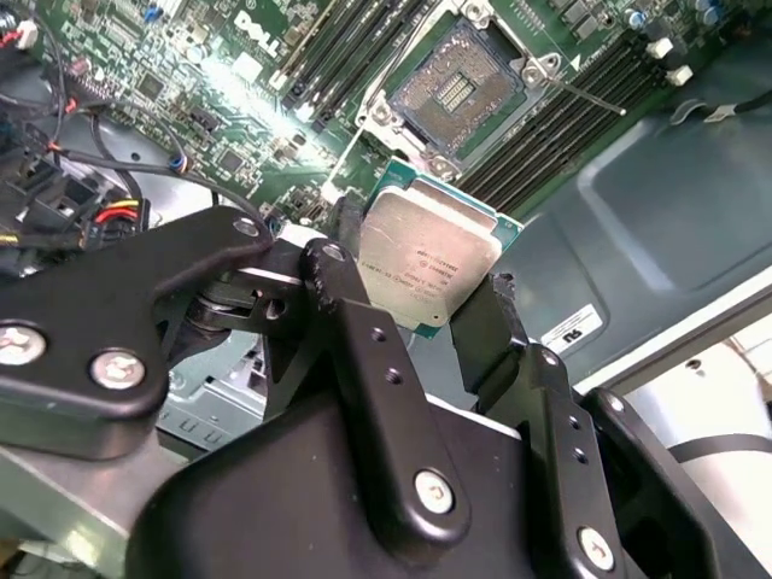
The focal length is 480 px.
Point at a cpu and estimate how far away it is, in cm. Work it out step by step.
Position in the image: (428, 259)
Edges: (362, 221), (479, 284)
Size in pixels = √((479 − 362)² + (284 − 221)²) = 133 px
Actual size ≈ 4.2 cm
Distance from the camera = focal length × actual size ÷ size in pixels = 480 × 4.2 ÷ 133 = 15.2 cm
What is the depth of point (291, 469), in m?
0.064
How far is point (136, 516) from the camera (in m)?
0.057
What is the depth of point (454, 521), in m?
0.060
